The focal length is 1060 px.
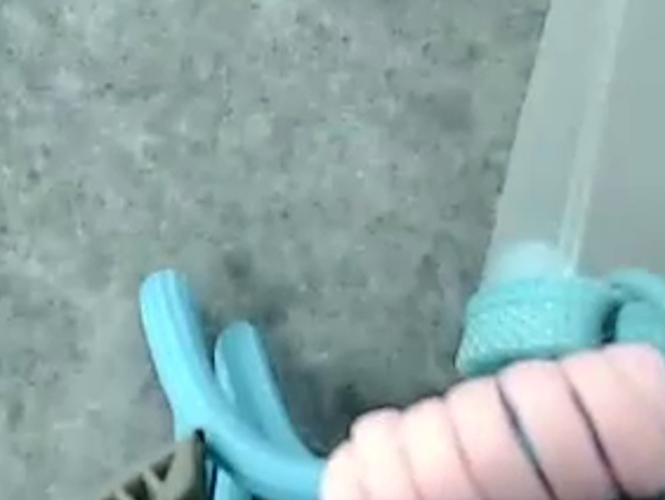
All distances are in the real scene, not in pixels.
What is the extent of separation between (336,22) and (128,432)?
0.244 feet

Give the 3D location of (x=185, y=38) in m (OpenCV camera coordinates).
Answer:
(-0.024, -0.034, 0.177)

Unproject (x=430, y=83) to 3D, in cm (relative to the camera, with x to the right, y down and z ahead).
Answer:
(1.6, -2.7, 17.3)

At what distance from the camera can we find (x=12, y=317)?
0.528ft

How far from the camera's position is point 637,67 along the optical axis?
171 millimetres

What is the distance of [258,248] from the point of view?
0.538 ft

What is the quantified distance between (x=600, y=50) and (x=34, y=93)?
0.299 feet

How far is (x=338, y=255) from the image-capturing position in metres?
0.163

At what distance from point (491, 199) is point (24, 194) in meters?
0.073

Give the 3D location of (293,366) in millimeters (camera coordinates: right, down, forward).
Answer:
(-6, 17, 157)

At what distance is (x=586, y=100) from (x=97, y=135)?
7.7 cm

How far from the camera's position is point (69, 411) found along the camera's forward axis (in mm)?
156

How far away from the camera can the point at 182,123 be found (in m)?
0.172

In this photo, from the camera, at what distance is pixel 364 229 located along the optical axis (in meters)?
0.165

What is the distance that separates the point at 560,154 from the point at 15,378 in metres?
0.090

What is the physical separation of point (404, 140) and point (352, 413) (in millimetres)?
45

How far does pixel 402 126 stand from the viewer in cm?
17.0

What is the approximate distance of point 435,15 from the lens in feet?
0.581
